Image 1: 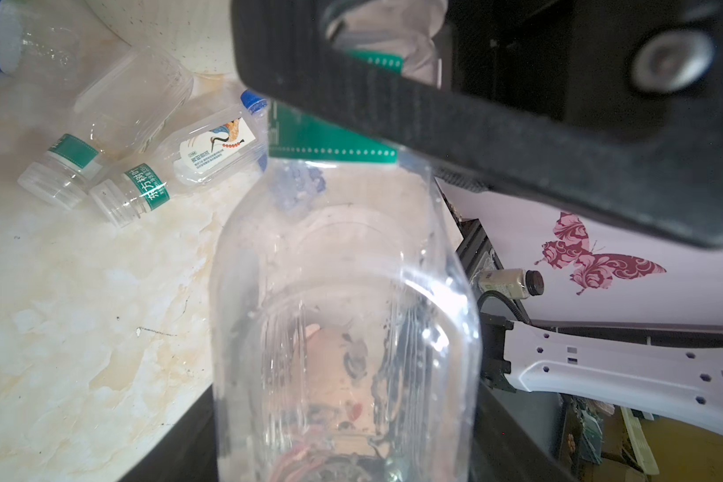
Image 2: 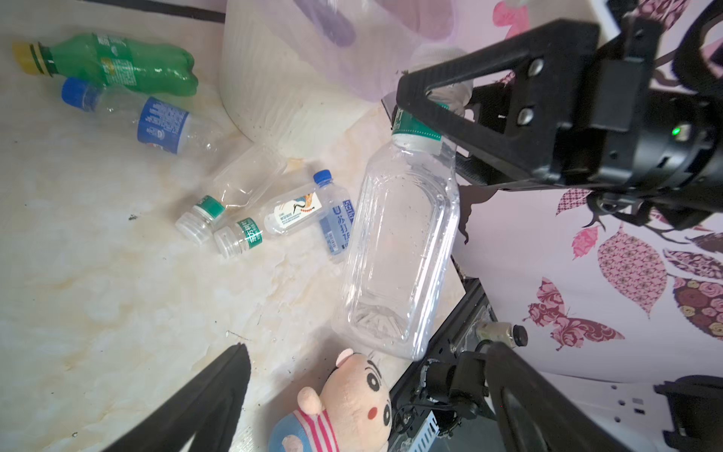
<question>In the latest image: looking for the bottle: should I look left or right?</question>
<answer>Left.</answer>
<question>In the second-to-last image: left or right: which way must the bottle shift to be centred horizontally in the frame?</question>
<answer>Right.</answer>
